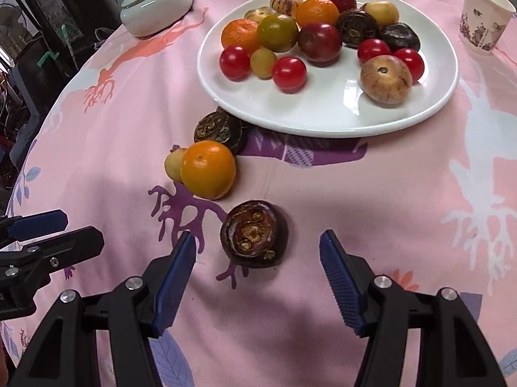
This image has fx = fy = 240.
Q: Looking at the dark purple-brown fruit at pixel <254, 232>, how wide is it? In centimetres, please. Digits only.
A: 4.1
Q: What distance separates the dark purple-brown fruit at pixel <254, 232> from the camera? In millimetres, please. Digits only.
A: 142
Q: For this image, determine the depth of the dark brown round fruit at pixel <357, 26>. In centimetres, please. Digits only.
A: 18.3
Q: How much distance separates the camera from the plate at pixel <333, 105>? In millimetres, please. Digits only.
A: 185
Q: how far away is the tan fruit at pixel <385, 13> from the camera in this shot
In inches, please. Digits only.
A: 7.2
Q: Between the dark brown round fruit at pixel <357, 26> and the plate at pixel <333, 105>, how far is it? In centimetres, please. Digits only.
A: 8.9
